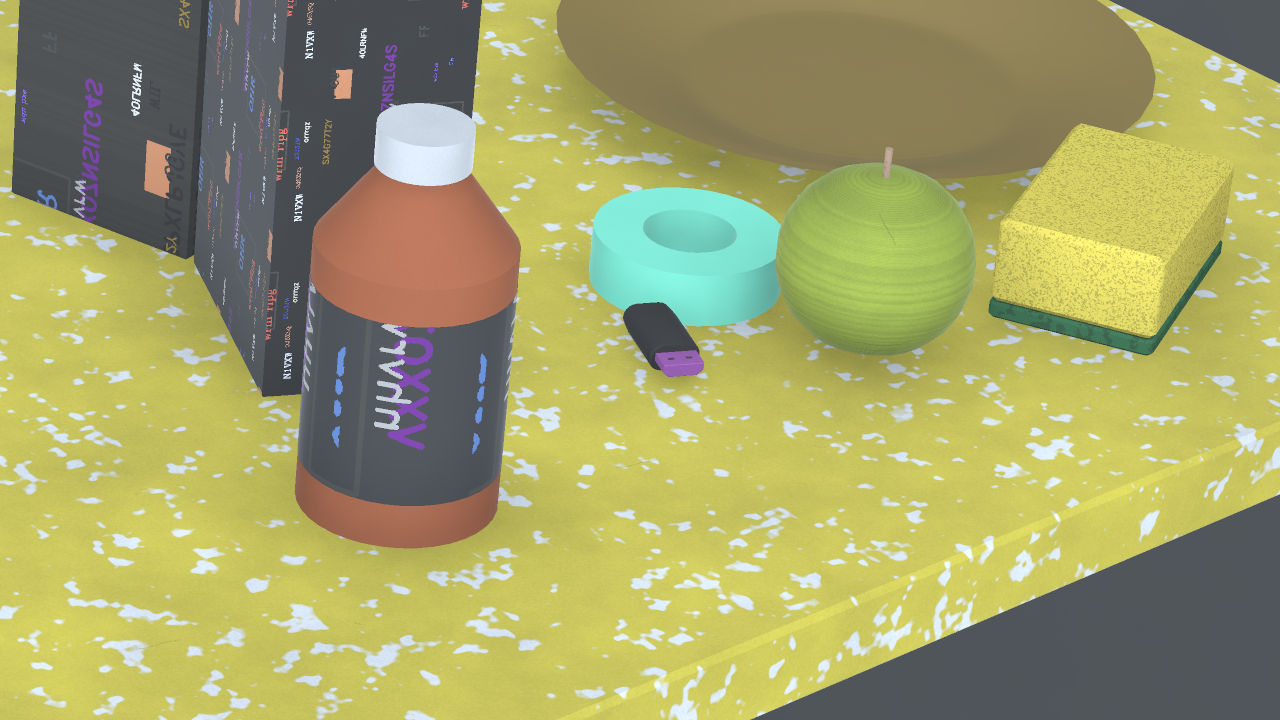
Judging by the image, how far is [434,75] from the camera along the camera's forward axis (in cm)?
170.0

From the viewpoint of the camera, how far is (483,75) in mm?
1967

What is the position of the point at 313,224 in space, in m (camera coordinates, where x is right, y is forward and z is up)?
(-0.103, 1.712, 0.043)

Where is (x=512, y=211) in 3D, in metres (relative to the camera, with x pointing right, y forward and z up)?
(-0.044, 1.872, 0.051)

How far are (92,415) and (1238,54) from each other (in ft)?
2.612

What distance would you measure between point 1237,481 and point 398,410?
0.306 m

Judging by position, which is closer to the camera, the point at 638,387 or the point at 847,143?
the point at 638,387

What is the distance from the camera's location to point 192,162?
1.799m

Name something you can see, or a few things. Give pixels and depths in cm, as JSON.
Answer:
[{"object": "plug", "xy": [663, 339], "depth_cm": 177.7}, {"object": "sponge", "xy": [1111, 239], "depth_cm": 181.2}]

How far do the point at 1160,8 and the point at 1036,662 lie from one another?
0.347m

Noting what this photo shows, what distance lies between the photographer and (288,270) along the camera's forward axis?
67.62 inches

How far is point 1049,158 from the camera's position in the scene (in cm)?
190.4

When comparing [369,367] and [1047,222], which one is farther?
[1047,222]

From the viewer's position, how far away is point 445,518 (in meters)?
1.661

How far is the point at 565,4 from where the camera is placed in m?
1.981

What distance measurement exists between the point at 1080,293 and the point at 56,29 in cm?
35.4

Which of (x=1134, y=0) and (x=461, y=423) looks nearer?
(x=461, y=423)

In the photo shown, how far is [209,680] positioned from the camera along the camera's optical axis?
5.196 ft
